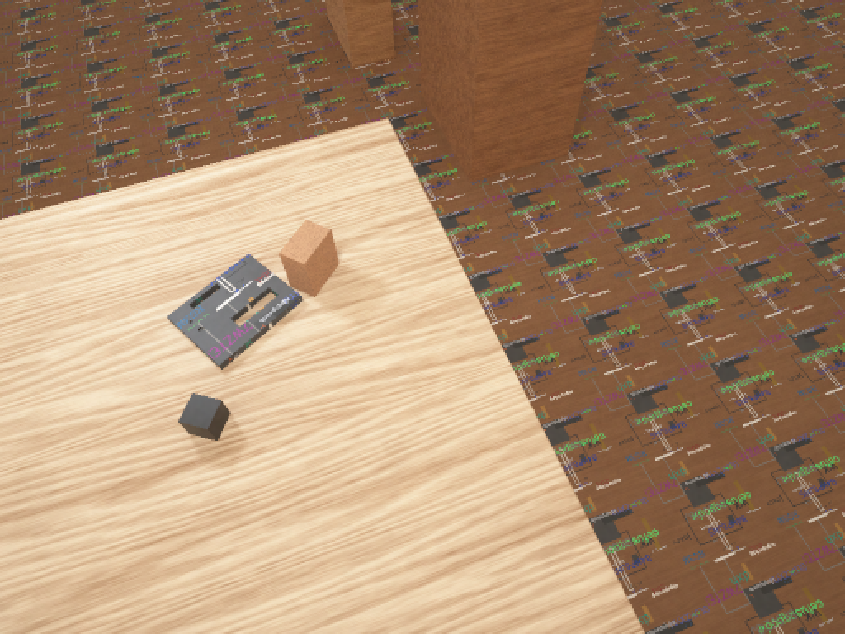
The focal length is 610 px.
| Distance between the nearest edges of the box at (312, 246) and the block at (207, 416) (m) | 0.19 |
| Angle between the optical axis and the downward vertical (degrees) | 33 |
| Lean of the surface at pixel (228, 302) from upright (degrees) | 90 |
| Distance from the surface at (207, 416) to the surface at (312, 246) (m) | 0.25 |
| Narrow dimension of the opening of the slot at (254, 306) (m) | 0.02 |
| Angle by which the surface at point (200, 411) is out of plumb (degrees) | 90 |
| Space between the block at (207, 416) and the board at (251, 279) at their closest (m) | 0.05 |
